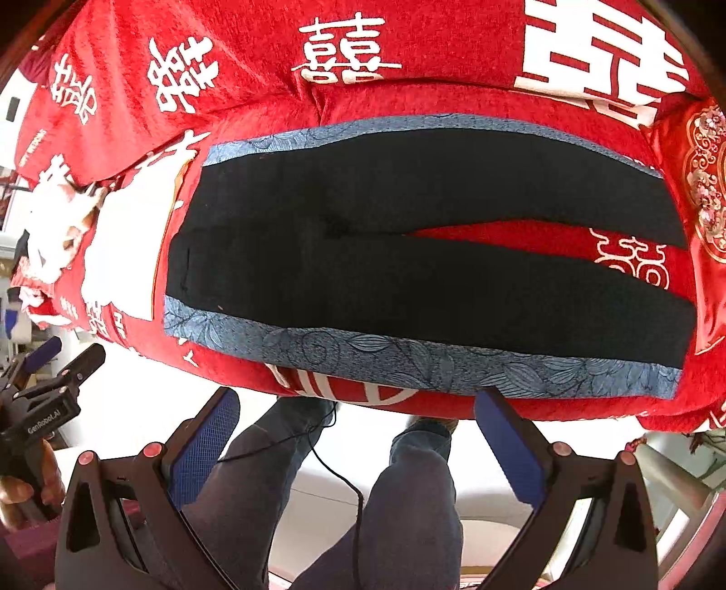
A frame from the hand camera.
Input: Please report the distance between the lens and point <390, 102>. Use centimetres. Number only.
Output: 35.9
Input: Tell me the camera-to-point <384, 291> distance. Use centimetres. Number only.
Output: 28.9
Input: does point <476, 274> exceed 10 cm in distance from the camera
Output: Yes.
